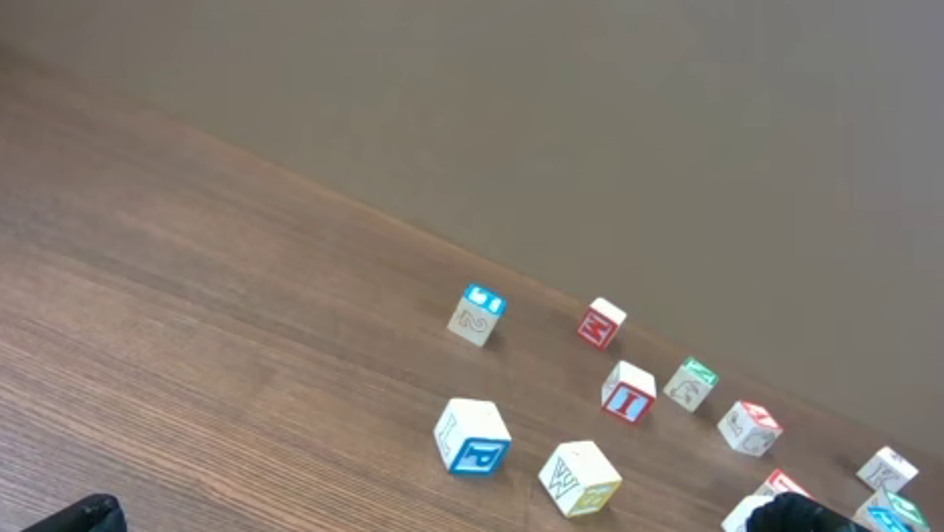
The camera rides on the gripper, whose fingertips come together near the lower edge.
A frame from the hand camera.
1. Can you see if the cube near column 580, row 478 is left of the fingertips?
no
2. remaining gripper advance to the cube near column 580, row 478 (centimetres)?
21cm
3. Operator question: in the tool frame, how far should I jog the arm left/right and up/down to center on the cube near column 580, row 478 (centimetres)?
right by 7cm; down by 18cm
